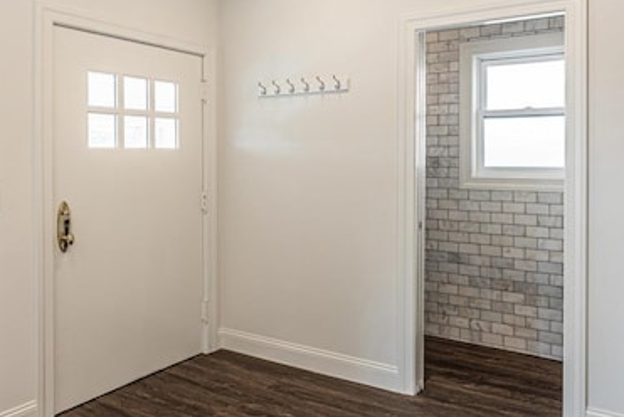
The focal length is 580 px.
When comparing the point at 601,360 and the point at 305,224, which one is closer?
the point at 601,360

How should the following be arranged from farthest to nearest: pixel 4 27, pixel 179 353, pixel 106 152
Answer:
1. pixel 179 353
2. pixel 106 152
3. pixel 4 27

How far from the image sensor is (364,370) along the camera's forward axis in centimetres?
363

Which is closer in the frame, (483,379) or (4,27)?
(4,27)

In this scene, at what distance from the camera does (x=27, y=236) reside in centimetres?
298

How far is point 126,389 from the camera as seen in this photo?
3.55 metres

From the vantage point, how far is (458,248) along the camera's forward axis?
4501 mm

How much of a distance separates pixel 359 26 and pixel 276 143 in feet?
3.13

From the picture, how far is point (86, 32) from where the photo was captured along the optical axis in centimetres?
318

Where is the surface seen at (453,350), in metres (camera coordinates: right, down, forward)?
(1.03, 1.02, 4.29)

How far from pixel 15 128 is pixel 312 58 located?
69.8 inches

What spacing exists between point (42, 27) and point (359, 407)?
264cm

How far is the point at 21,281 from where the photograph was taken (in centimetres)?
297

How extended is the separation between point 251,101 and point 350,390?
1.99 meters

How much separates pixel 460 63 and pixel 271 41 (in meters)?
1.48

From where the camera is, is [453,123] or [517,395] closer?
[517,395]

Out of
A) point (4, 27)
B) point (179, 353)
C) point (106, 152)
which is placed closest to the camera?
point (4, 27)

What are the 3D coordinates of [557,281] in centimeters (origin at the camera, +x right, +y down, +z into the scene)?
(171, 50, 407)

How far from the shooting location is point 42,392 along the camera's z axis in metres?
3.11

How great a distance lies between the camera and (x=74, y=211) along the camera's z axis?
3210 mm

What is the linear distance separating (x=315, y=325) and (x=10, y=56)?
2354 millimetres

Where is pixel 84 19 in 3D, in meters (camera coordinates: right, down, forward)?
(-1.25, -1.05, 3.14)

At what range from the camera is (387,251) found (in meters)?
3.49
